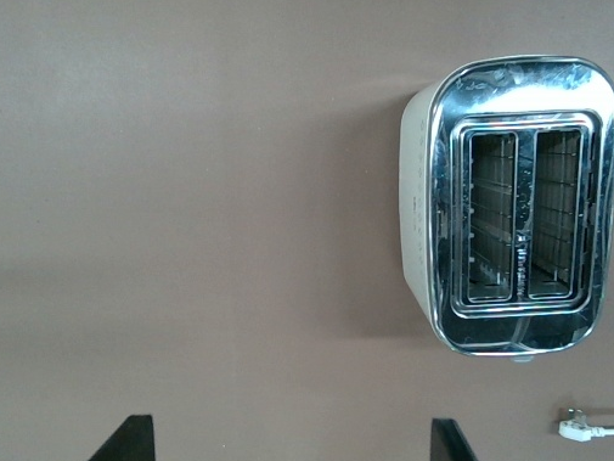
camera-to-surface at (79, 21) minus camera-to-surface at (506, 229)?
146 millimetres

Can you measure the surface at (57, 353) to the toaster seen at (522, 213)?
576 millimetres

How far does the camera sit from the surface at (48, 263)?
589 millimetres

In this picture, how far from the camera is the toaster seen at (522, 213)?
378 millimetres

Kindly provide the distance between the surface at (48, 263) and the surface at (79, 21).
284 millimetres

